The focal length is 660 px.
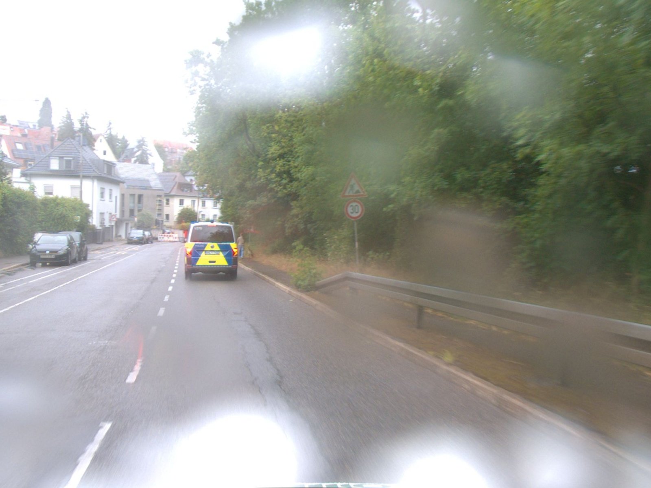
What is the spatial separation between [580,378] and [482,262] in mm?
8577

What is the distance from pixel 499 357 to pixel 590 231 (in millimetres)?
4538

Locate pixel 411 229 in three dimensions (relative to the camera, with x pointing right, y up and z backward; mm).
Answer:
(2704, 424, -20783)

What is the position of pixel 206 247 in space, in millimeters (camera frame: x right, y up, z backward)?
(-4013, -129, -22007)

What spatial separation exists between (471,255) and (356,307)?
3814 mm

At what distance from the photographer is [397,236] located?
21030mm

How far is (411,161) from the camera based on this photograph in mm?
14722

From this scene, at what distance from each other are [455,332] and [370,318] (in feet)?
5.89

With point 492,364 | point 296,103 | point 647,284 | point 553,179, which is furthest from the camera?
point 296,103

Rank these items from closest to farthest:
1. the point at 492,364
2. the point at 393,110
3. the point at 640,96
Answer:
the point at 492,364
the point at 640,96
the point at 393,110

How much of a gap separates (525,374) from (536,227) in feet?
19.5

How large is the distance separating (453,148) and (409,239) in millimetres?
5134

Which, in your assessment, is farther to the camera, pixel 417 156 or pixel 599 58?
pixel 417 156

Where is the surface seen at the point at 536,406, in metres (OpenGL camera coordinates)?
(1.75, -1.29, -5.53)

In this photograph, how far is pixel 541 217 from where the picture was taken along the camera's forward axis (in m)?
12.4

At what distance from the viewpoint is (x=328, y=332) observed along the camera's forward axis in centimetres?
1082

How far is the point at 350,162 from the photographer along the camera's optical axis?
22622 millimetres

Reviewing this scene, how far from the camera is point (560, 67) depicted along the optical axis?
31.8ft

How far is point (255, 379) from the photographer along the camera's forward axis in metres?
7.02

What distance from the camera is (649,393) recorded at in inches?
236

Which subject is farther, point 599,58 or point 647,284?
point 647,284

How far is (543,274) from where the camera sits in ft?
45.3

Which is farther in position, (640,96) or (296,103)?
(296,103)
